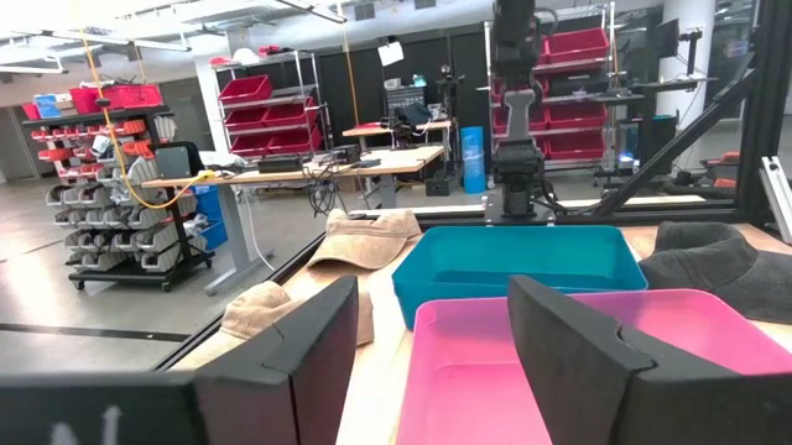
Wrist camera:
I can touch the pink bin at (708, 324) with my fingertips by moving 25.1 cm to the right, 13.7 cm down and 19.2 cm forward.
